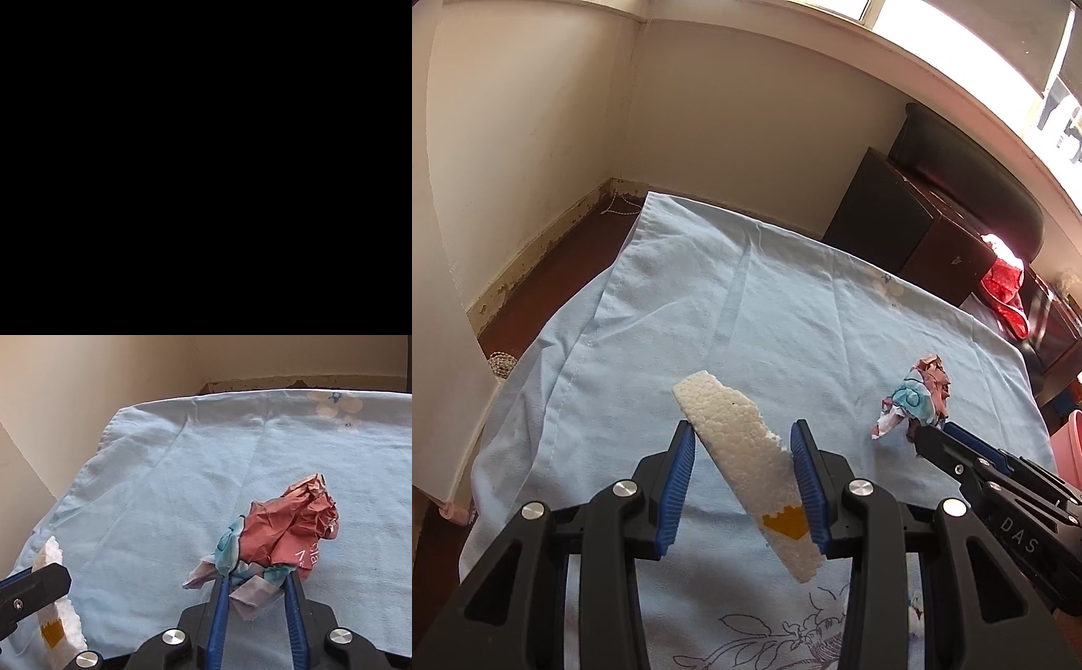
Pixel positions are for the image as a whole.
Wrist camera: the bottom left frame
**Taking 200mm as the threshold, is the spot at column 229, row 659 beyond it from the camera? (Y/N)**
N

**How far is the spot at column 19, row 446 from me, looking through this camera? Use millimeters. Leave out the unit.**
657

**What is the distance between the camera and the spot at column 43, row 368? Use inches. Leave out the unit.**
26.6

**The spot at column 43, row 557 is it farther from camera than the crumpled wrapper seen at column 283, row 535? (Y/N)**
Y

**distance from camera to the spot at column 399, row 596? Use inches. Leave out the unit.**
4.6

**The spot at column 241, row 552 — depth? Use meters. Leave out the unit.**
0.125

